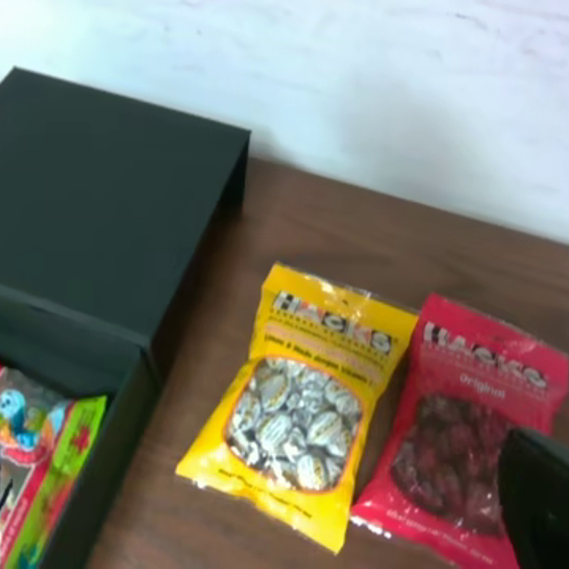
Determine the left-right offset of the red packet from the fingertips. Answer in cm. To be in line with the red packet, the fingertips should slide 16.3 centimeters right.
How far in front of the end effector tip, along its axis, is the red packet (cm)? Measured along the approach axis, the fingertips are short of the red packet by 21.1 centimeters.
